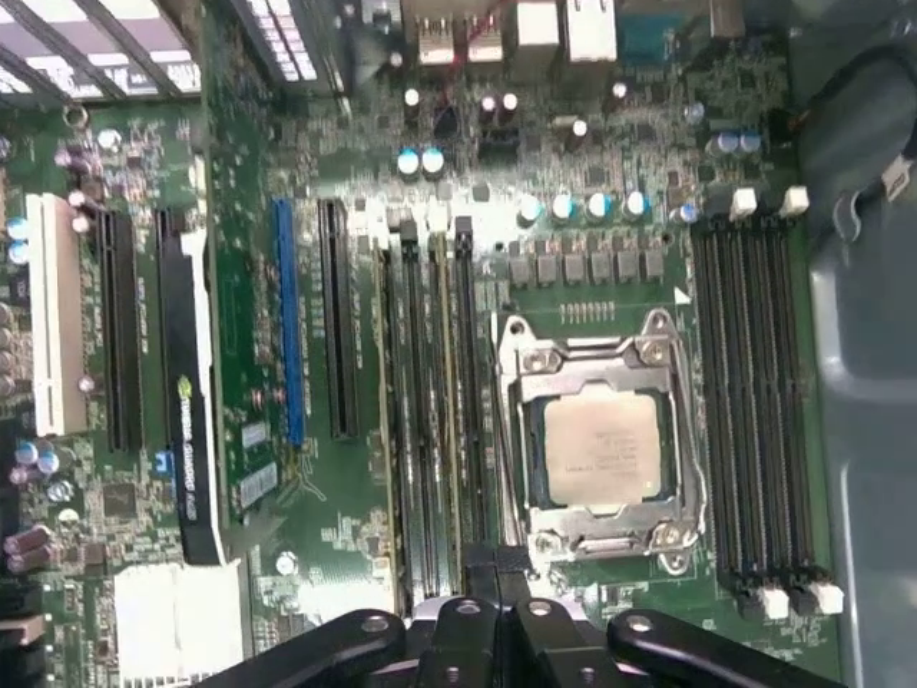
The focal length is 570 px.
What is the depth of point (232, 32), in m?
0.168
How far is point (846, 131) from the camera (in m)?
0.201
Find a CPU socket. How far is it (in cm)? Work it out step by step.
Pixel: (596, 416)
Endpoints: (598, 339), (605, 558)
Apparent size = sqrt((605 - 598)^2 + (558 - 339)^2) = 219 px
True size ≈ 8.3 cm
Distance = focal length * true size / apparent size = 570 * 8.3 / 219 = 21.6 cm
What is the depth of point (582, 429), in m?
0.213
